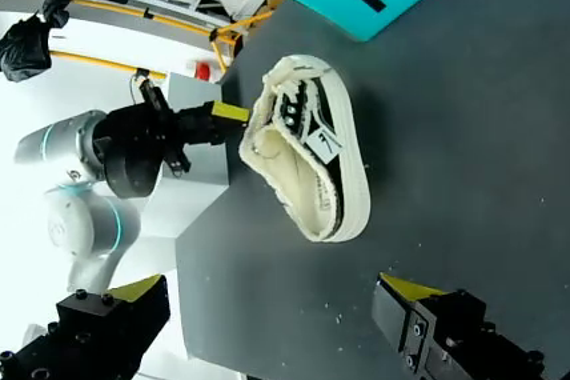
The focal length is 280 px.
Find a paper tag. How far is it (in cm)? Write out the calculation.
Pixel: (320, 142)
Edges: (312, 132), (336, 155)
Size in pixels = √((336 − 312)² + (155 − 132)²) = 33 px
Actual size ≈ 3.4 cm
Depth = focal length × actual size ÷ size in pixels = 280 × 3.4 ÷ 33 = 28.8 cm
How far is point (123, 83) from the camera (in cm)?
179.7
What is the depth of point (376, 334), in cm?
24.8
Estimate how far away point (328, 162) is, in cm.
28.0
